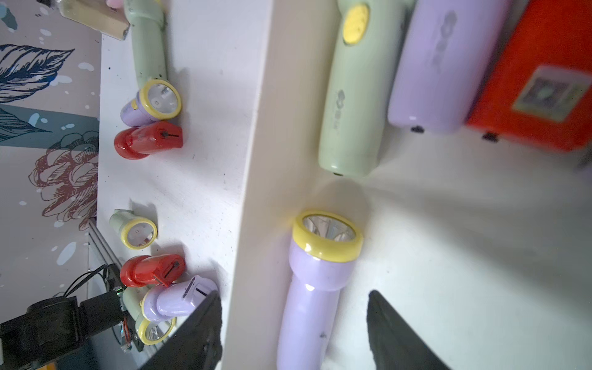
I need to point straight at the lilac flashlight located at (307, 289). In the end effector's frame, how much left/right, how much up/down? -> right: 8 millimetres; down: 30 millimetres
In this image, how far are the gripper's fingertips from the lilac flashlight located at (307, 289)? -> 42 millimetres
